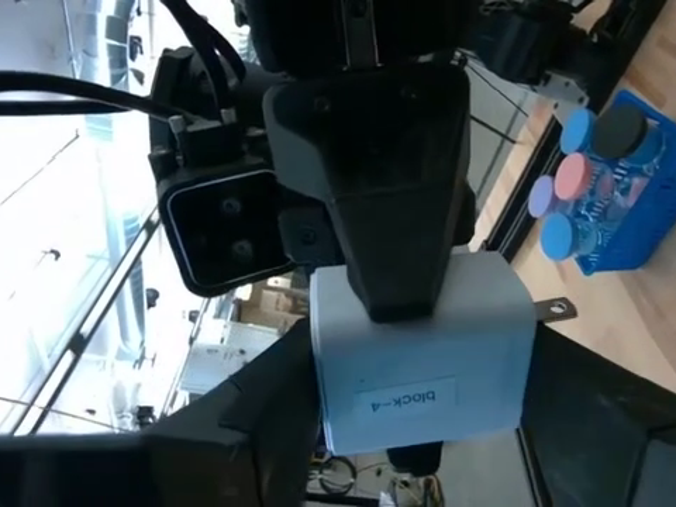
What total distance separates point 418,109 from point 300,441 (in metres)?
0.089

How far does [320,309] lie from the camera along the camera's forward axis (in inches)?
3.41

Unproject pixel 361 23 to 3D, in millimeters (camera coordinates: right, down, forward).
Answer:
(6, -62, 123)

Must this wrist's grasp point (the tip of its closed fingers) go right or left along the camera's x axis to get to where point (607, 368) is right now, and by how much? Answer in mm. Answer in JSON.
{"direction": "right", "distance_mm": 26}

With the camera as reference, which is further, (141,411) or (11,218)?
(141,411)

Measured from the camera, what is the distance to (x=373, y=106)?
12.3 cm

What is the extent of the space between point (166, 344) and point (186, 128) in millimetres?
5311

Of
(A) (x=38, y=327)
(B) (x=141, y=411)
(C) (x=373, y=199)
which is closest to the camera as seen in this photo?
(C) (x=373, y=199)

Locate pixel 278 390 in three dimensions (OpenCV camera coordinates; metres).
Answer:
(-0.009, 0.021, 0.070)

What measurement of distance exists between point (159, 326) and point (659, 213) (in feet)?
17.194

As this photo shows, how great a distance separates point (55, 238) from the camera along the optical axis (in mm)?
3819

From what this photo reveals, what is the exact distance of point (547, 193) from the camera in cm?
42.5

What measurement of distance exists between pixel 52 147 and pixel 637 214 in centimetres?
422.5

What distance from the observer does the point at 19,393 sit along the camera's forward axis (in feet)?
11.608

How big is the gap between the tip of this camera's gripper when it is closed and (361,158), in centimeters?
4.6

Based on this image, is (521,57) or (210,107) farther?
(521,57)

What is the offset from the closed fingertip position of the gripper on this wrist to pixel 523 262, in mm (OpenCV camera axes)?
(252, -7, 539)

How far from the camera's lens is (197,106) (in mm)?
209

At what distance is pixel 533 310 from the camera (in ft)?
0.274

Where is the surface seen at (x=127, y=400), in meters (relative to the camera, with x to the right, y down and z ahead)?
(-2.041, 1.439, 4.618)

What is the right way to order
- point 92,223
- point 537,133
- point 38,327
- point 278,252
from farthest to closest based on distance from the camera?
point 92,223 → point 38,327 → point 537,133 → point 278,252

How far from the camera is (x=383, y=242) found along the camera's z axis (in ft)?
0.286

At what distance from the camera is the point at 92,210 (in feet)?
13.410

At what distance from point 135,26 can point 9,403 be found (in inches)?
114.49

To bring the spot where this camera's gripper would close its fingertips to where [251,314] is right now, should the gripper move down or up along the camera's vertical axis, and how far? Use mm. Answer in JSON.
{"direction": "down", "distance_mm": 726}

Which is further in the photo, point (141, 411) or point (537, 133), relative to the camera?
point (141, 411)

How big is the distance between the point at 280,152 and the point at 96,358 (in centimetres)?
466.9
